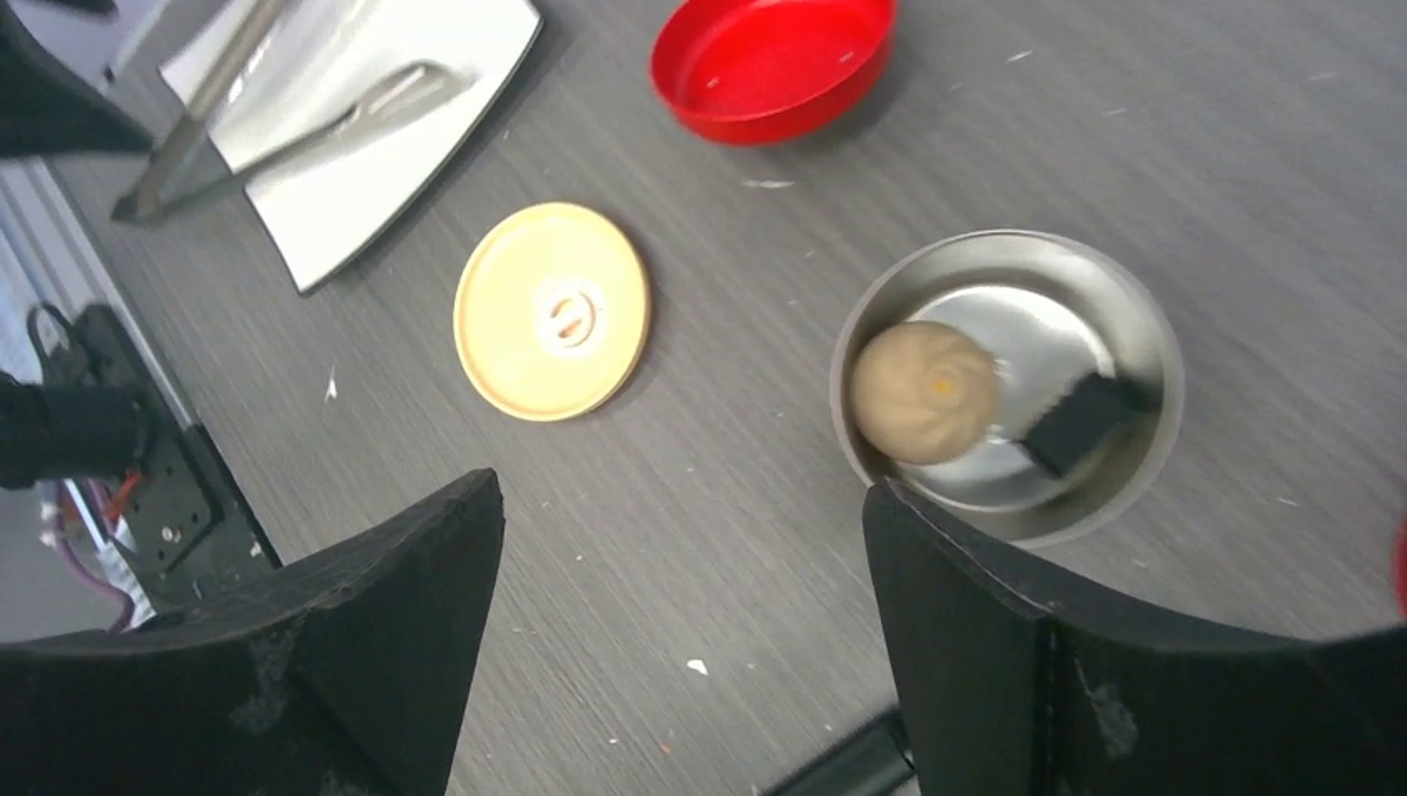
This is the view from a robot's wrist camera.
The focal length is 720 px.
Suppose the tan lid was accidentally set down in the tan bun's spot. To return it, should it go right or left in this view?
left

Would taping a card over the left half of the image leave the tan bun mostly uncovered?
yes

Which should you avoid if you want the larger object, the tan bun or the tan lid?
the tan bun

If a lidar swept both from the same distance, which of the tan lid or the tan bun would it hit with fewer beams?
the tan bun

